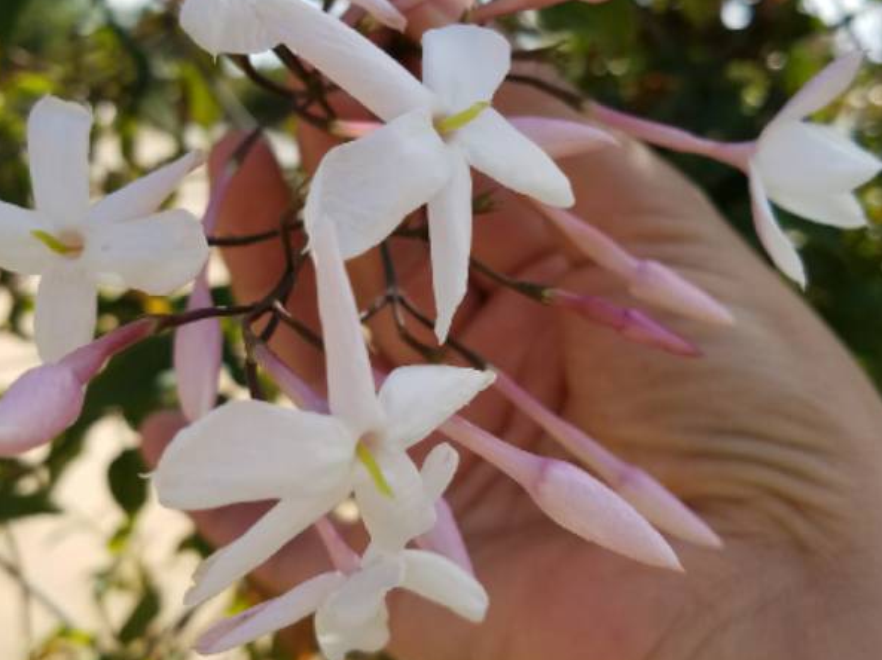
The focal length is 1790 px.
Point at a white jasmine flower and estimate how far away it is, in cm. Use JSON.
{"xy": [320, 446], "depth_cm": 13.4}
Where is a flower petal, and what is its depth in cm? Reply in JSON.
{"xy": [342, 338], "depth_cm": 13.5}
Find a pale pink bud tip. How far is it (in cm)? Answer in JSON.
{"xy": [598, 515], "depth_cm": 14.4}
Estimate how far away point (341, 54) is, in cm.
13.8
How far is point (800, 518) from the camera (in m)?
0.203
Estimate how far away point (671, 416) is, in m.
0.216
